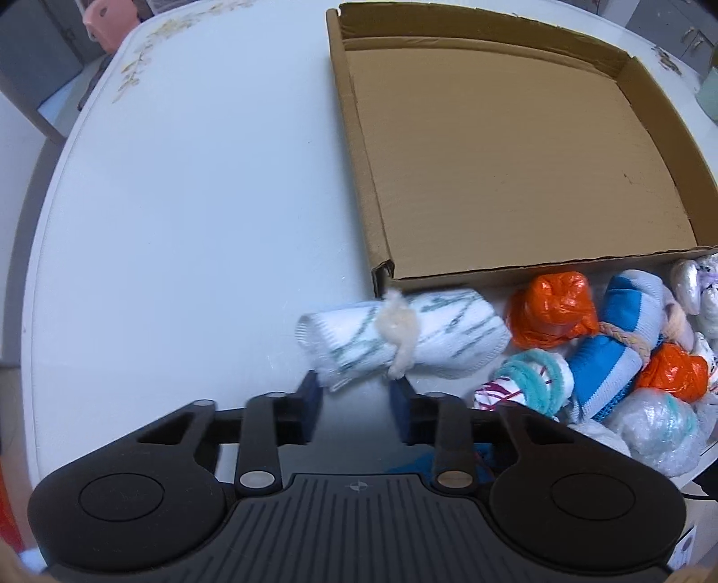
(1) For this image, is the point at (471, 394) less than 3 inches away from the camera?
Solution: No.
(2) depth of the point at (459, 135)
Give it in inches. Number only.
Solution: 8.2
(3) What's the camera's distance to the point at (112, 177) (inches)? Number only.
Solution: 8.2
